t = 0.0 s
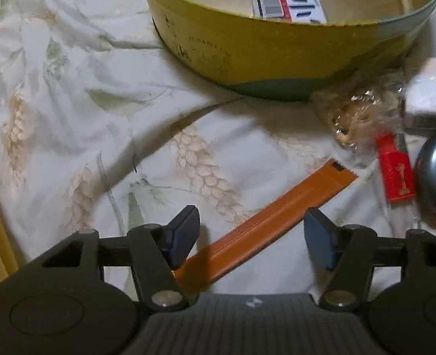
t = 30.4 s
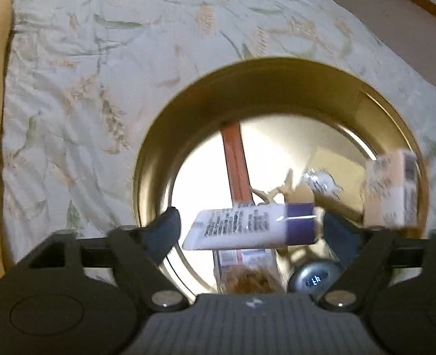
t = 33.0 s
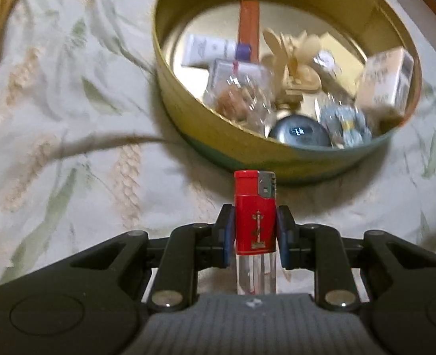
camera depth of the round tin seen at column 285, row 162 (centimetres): 21.3
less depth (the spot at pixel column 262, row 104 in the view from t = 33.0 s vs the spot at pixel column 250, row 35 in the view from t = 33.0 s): spot at pixel column 262, row 104 in the view from t = 33.0 s
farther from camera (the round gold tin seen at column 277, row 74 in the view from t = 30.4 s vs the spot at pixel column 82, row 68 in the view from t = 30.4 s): spot at pixel column 82, row 68 in the view from t = 30.4 s
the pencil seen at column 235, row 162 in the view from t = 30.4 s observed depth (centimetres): 33.3
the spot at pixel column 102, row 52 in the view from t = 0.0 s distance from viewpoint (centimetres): 22.2
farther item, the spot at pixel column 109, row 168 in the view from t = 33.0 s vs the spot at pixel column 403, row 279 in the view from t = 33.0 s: spot at pixel column 109, row 168 in the view from t = 33.0 s
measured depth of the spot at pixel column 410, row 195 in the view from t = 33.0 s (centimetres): 28.0
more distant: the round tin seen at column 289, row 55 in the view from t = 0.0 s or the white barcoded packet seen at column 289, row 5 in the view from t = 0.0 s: white barcoded packet
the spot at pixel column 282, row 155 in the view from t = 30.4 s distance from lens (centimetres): 33.2
